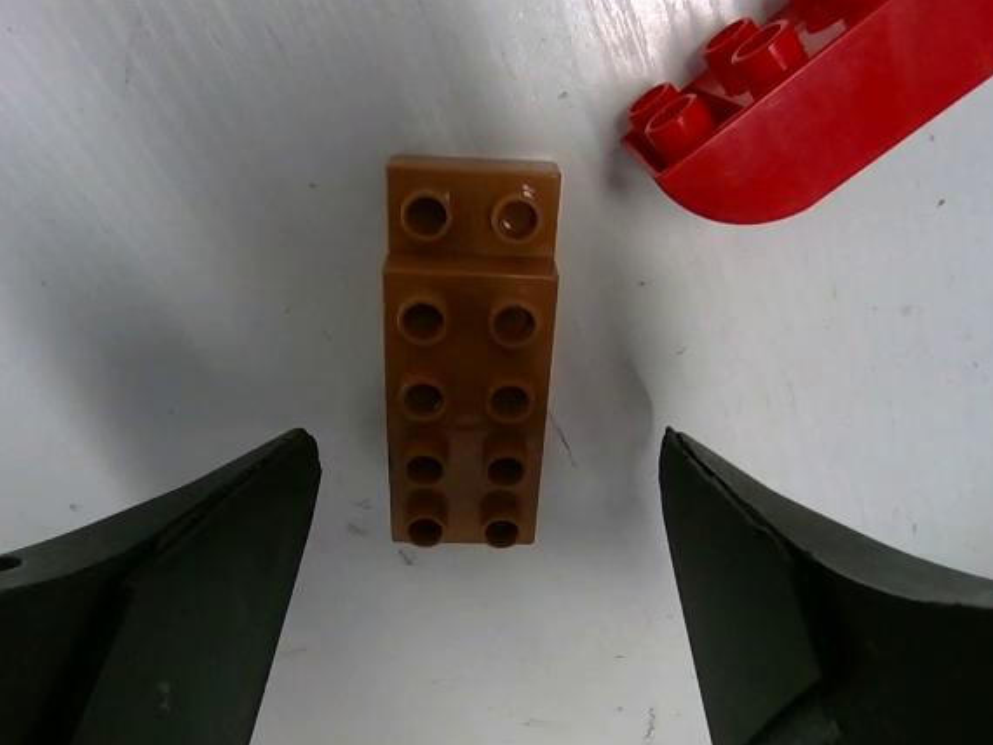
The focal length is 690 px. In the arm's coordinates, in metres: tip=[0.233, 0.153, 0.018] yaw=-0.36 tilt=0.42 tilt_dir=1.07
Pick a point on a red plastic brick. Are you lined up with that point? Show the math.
Red plastic brick: at (889, 28)
Going straight down, the gripper lands at: (487, 444)
Offset right in the image ~ 0.054 m
Offset up in the image ~ 0.082 m
Image right, in the arm's axes = (cos(yaw), sin(yaw)) = (cos(-0.36), sin(-0.36)) = (0.936, -0.352)
Image up, in the arm's axes = (-sin(yaw), cos(yaw)) = (0.352, 0.936)
Move = offset right * image right + offset up * image up = 0.054 * (0.936, -0.352) + 0.082 * (0.352, 0.936) = (0.079, 0.058) m
Target = tip + move = (0.233, 0.153) + (0.079, 0.058) = (0.312, 0.211) m
Length of the move = sqrt(0.079**2 + 0.058**2) = 0.098 m
Lined up (within 0.02 m)? 0.098 >= 0.02, so no
